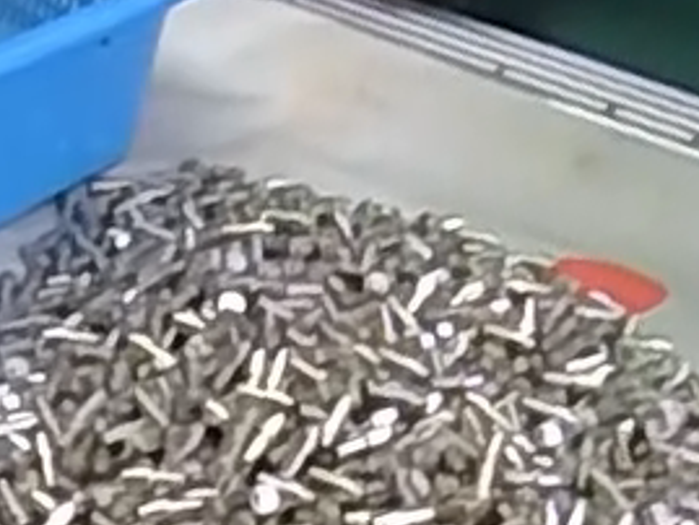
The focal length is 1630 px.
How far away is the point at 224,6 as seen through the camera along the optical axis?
535mm

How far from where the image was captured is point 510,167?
1.590 feet

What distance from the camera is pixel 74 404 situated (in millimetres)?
354

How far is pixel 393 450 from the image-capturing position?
340mm

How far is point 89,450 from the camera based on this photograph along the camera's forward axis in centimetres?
34.4

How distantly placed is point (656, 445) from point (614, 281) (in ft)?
0.25

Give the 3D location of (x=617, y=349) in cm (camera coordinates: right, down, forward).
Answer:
(6.5, 2.1, 40.4)

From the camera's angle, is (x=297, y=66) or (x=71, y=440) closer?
(x=71, y=440)

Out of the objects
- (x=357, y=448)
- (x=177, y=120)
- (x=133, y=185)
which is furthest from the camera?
(x=177, y=120)

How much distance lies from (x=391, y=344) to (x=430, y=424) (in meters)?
0.03

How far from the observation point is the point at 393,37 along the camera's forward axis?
1.722ft

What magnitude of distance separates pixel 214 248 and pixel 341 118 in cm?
10.4

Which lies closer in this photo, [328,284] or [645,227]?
[328,284]

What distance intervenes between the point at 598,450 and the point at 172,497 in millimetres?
98

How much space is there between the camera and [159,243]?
0.41 m

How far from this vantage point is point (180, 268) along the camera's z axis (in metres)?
0.40

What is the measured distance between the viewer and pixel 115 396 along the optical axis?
14.02 inches

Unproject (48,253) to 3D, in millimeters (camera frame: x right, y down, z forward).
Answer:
(-79, -2, 423)

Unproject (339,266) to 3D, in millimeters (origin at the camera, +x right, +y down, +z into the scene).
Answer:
(-3, 1, 399)

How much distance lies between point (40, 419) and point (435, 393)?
0.284ft

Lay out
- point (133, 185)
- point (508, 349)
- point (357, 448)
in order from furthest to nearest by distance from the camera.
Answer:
1. point (133, 185)
2. point (508, 349)
3. point (357, 448)

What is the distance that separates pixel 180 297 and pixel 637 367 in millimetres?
112
